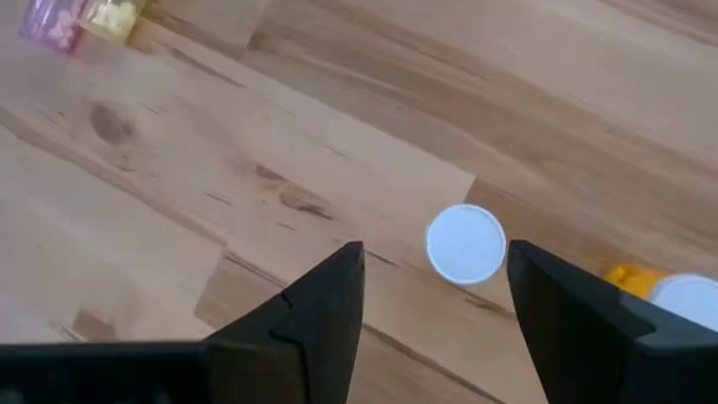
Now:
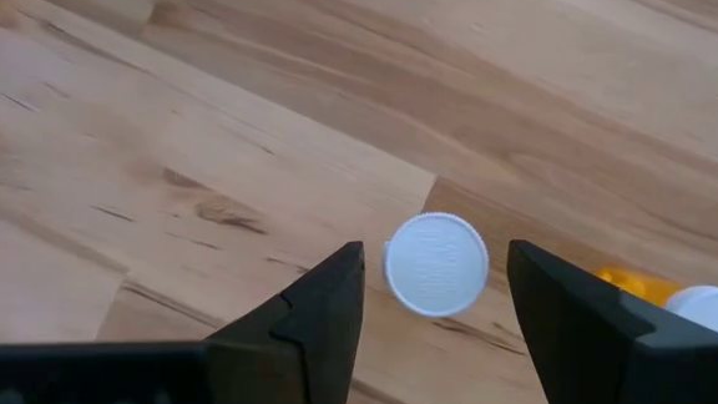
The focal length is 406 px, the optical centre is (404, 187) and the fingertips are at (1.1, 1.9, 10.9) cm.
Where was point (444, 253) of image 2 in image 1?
[470, 235]
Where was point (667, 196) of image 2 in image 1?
[684, 203]
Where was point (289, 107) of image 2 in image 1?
[356, 117]
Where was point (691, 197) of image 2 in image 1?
[706, 204]
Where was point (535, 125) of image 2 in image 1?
[564, 136]
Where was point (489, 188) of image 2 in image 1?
[520, 189]
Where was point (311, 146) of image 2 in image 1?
[371, 149]
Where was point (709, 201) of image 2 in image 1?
out of view
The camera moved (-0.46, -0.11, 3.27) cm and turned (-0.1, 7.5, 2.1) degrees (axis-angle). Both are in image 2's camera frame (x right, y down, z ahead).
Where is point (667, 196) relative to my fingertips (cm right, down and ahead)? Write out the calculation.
Match in image 1: (684, 203)
Lens distortion: small
With the camera's turn undone = (684, 203) rotated by (0.1, -7.5, -2.1) degrees = (612, 193)
Shift in x = 612 - 667 = -55 px
Pixels from centre = 612 - 404 = 208 px
Depth = (focal length * move right - pixels from centre * move ahead) / shift = (406 * (-0.46) - 208 * 3.27) / (-55) = (-186.76 - 680.16) / (-55) = -866.92 / (-55) = 15.8 cm
Right of the camera: about 10.4 cm
Down from the camera: about 0.4 cm
From the fingertips = (right, down, depth) - fingertips = (10.4, 0.4, 15.8) - (1.1, 1.9, 10.9) = (9.3, -1.5, 4.9) cm
Is that point where the fingertips would close? no
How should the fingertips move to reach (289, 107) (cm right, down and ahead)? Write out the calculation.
Match in image 1: (356, 117)
Lens distortion: small, but the point shifts too little to triangulate reliably
Depth: about 16.9 cm
Right of the camera = (x - centre x) * depth / focal length = (289 - 404) * 16.9 / 406 = -4.8 cm
Down from the camera = (y - centre y) * depth / focal length = (107 - 187) * 16.9 / 406 = -3.3 cm
From the fingertips = (right, down, depth) - fingertips = (-4.8, -3.3, 16.9) - (1.1, 1.9, 10.9) = (-5.9, -5.2, 6.0) cm
Is that point where the fingertips would close? no
